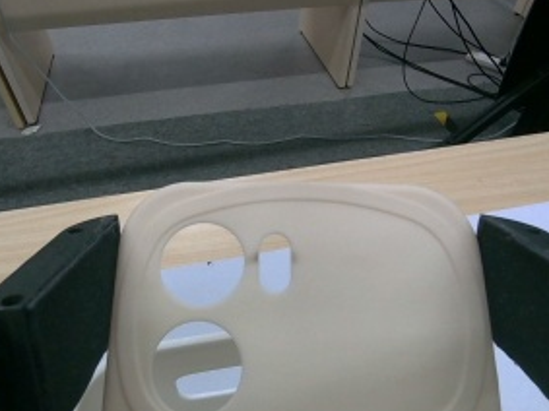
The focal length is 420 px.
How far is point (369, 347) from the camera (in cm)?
8.7
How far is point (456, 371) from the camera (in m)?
0.09
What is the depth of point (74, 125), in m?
1.53
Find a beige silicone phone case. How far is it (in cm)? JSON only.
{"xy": [359, 349], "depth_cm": 8.7}
